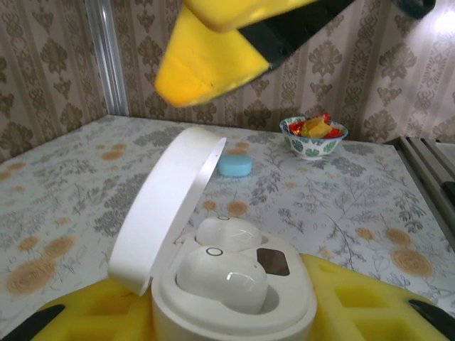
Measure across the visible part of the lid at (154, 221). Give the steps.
Actual size ≈ 4.1 cm
Edge pixels: (121, 283), (205, 130)
Apparent size = √((205 − 121)² + (283 − 130)²) = 175 px
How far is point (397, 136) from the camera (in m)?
0.620
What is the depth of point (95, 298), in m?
0.065
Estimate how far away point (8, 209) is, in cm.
37.7
